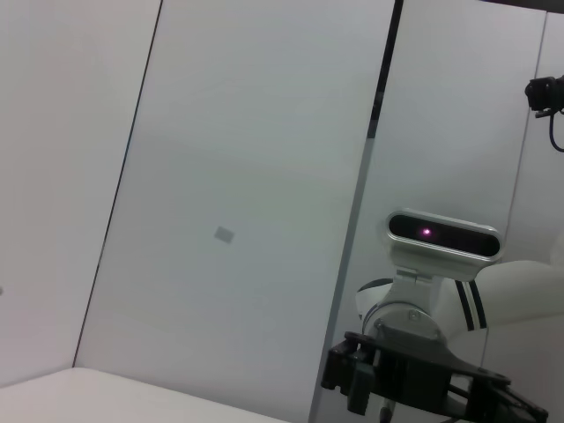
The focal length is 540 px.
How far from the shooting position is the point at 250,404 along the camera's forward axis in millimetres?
818

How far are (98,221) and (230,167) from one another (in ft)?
0.720

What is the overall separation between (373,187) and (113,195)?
77.6 centimetres

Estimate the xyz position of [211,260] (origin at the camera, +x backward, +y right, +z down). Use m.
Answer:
(-0.846, -0.101, 0.074)

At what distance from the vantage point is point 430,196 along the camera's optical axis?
1423 millimetres

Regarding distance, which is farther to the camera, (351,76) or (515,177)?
(515,177)

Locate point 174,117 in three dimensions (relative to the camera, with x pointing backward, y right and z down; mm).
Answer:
(-878, -165, -157)

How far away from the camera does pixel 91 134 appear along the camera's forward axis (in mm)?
767

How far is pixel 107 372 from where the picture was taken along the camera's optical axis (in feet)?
2.718

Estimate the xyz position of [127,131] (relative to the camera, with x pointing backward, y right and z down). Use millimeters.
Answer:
(-858, -237, -131)

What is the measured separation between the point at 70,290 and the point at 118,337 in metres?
0.111

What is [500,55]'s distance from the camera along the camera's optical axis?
1.465 metres

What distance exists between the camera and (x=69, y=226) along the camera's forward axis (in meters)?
0.755

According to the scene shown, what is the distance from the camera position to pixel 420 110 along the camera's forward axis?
145.5 cm

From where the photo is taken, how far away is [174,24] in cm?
89.8

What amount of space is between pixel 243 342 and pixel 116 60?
1.523 ft

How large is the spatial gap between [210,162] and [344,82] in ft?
0.842

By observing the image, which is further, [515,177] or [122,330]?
[515,177]

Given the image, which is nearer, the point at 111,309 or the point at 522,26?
the point at 111,309

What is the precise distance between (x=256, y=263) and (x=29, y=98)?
0.394m

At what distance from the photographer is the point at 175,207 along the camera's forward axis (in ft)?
2.816
